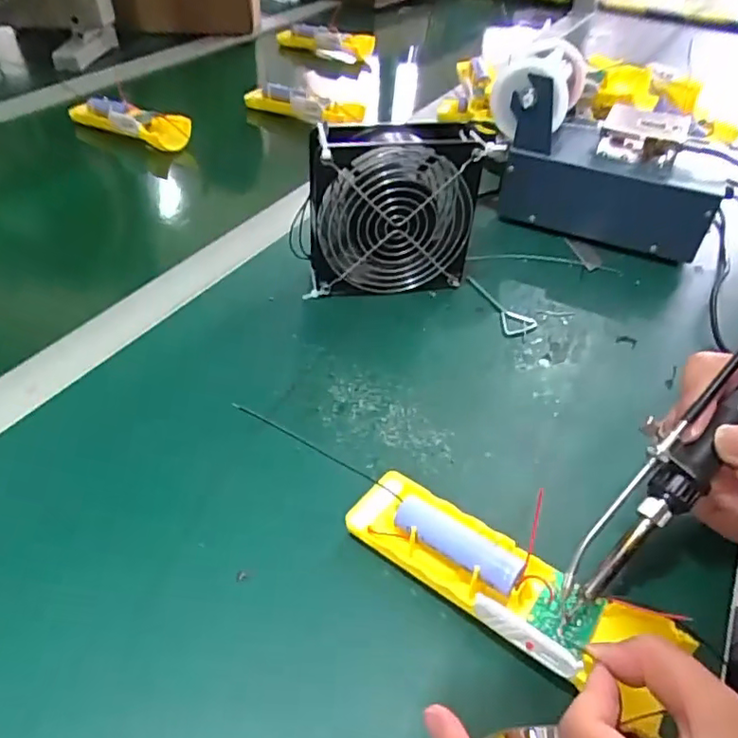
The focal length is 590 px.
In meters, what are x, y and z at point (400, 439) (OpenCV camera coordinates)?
(0.019, 0.044, 0.370)

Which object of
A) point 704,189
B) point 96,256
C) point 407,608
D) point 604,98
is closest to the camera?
point 407,608

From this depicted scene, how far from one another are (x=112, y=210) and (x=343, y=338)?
0.916 meters

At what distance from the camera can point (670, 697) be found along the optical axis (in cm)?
22.3

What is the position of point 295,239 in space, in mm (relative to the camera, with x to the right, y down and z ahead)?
(-57, -100, 460)

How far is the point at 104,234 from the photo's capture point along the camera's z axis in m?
1.206

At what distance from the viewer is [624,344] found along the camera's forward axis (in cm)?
44.4

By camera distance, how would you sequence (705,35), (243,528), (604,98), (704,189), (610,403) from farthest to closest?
(705,35) → (604,98) → (704,189) → (610,403) → (243,528)

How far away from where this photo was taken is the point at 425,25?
1.199 metres

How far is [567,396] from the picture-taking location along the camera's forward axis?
1.325 feet

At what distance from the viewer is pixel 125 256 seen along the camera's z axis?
1250mm

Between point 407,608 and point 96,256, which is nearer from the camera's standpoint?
point 407,608

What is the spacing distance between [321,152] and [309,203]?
0.058 metres

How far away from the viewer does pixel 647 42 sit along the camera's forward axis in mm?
1060

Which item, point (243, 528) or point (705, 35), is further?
point (705, 35)

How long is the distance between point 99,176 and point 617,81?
90.0 centimetres

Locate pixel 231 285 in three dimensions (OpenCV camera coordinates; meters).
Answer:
(-0.109, -0.066, 0.470)

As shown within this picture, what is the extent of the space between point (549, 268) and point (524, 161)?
97 millimetres

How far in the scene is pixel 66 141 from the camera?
1.032 metres

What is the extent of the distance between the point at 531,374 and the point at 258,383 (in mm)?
190

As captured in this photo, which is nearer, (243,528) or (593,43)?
(243,528)

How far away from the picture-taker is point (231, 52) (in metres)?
0.933

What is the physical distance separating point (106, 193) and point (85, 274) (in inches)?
8.64
